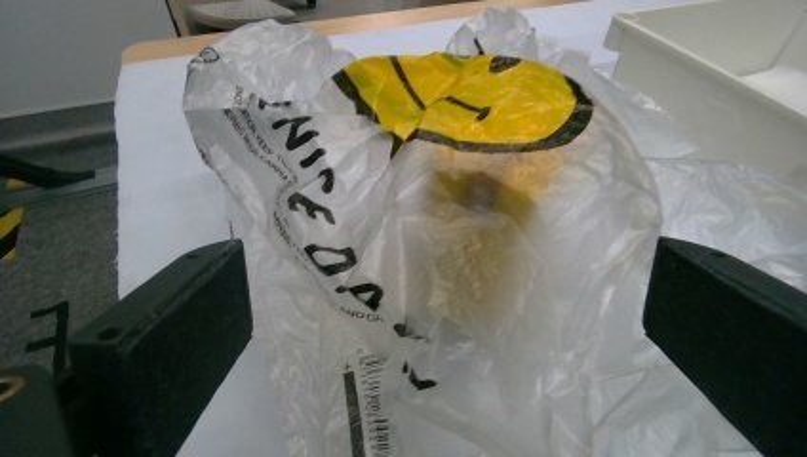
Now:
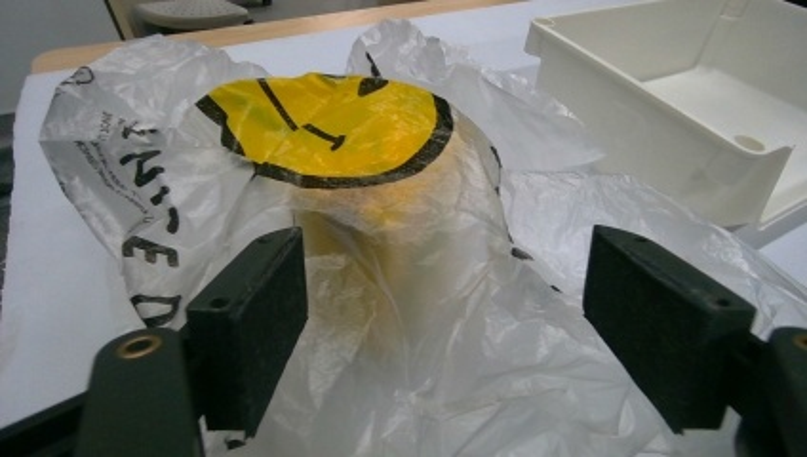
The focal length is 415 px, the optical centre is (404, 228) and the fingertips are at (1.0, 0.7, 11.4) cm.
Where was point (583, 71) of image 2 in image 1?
[671, 65]
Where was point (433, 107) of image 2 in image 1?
[566, 85]
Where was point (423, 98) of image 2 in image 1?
[555, 76]
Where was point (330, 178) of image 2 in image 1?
[485, 144]
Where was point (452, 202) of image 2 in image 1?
[608, 170]
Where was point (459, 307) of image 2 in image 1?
[613, 273]
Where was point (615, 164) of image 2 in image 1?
[717, 156]
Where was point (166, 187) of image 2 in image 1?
[322, 149]
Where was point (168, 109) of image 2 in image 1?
[282, 88]
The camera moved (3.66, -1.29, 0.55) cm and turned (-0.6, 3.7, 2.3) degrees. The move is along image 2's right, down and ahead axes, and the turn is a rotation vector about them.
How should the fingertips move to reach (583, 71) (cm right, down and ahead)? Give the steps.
In image 1: (671, 65)
Lens distortion: small
Without the rotation = (671, 65) rotated by (0.6, -3.7, -2.3) degrees = (629, 56)
Disparity in x = 629 − 583 = 46 px
Pixels from centre = 629 − 404 = 225 px
Depth = (focal length × move right − pixels from centre × move ahead) ÷ disparity = (415 × 3.66 − 225 × 0.55) ÷ 46 = (1518.9 − 123.75) ÷ 46 = 1395.15 ÷ 46 = 30.3 cm
Right of the camera ≈ 13.3 cm
Down from the camera ≈ -11.6 cm
Offset = (right, down, depth) − fingertips = (13.3, -11.6, 30.3) − (1.0, 0.7, 11.4) = (12.3, -12.3, 18.9) cm
Between the fingers? no
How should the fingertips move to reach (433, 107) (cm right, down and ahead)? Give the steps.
In image 1: (566, 85)
Lens distortion: small
Without the rotation = (566, 85) rotated by (0.6, -3.7, -2.3) degrees = (531, 78)
Disparity in x = 531 − 433 = 98 px
Pixels from centre = 531 − 404 = 127 px
Depth = (focal length × move right − pixels from centre × move ahead) ÷ disparity = (415 × 3.66 − 127 × 0.55) ÷ 98 = (1518.9 − 69.85) ÷ 98 = 1449.05 ÷ 98 = 14.8 cm
Right of the camera = (x − centre x) × depth ÷ focal length = (433 − 404) × 14.8 ÷ 415 = 1.0 cm
Down from the camera = (y − centre y) × depth ÷ focal length = (107 − 228) × 14.8 ÷ 415 = -4.3 cm
Offset = (right, down, depth) − fingertips = (1.0, -4.3, 14.8) − (1.0, 0.7, 11.4) = (0.0, -5.0, 3.4) cm
Between the fingers? no
